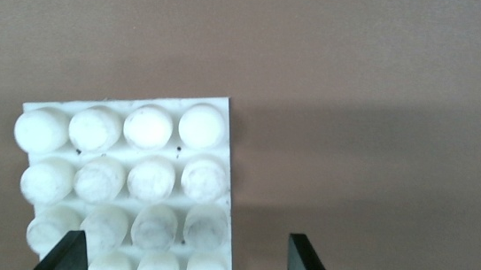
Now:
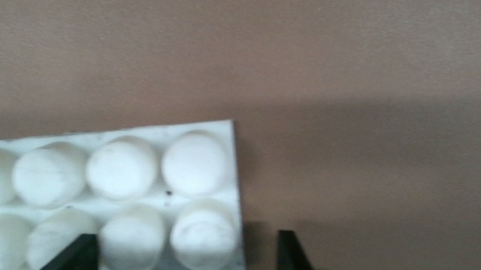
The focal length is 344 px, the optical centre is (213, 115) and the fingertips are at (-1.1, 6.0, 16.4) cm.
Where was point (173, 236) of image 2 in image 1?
[183, 176]
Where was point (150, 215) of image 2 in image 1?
[165, 163]
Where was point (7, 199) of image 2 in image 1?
[61, 145]
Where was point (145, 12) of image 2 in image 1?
[167, 9]
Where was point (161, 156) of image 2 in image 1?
[176, 121]
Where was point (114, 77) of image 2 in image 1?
[142, 57]
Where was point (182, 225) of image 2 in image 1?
[189, 169]
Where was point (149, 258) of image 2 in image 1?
[164, 191]
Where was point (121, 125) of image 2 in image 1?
[147, 95]
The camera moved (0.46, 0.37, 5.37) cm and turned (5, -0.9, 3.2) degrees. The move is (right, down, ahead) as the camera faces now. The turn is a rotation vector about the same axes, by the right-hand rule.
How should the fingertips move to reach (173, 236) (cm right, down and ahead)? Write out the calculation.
Match in image 1: (183, 176)
Lens distortion: small
Without the rotation = (183, 176) rotated by (-5, 0.9, -3.2) degrees = (192, 209)
Disparity in y = 209 − 236 = -27 px
Pixels from centre = 209 − 115 = 94 px
Depth = (focal length × move down − pixels from centre × move ahead) / disparity = (344 × 0.37 − 94 × 5.37) / (-27) = (127.28 − 504.78) / (-27) = -377.5 / (-27) = 14.0 cm
Right of the camera = (x − centre x) × depth / focal length = (173 − 213) × 14.0 / 344 = -1.6 cm
Down from the camera = (y − centre y) × depth / focal length = (236 − 115) × 14.0 / 344 = 4.9 cm
From the fingertips = (right, down, depth) − fingertips = (-1.6, 4.9, 14.0) − (-1.1, 6.0, 16.4) = (-0.5, -1.1, -2.4) cm
Between the fingers? maybe
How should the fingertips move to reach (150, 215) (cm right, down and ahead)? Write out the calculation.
Match in image 1: (165, 163)
Lens distortion: small
Without the rotation = (165, 163) rotated by (-5, 0.9, -3.2) degrees = (173, 196)
Disparity in x = 173 − 150 = 23 px
Pixels from centre = 173 − 213 = -40 px
Depth = (focal length × move right − pixels from centre × move ahead) / disparity = (344 × 0.46 − (-40) × 5.37) / 23 = (158.24 − (-214.8)) / 23 = 373.04 / 23 = 16.2 cm
Right of the camera = (x − centre x) × depth / focal length = (150 − 213) × 16.2 / 344 = -3.0 cm
Down from the camera = (y − centre y) × depth / focal length = (215 − 115) × 16.2 / 344 = 4.7 cm
From the fingertips = (right, down, depth) − fingertips = (-3.0, 4.7, 16.2) − (-1.1, 6.0, 16.4) = (-1.9, -1.3, -0.2) cm
Between the fingers? maybe
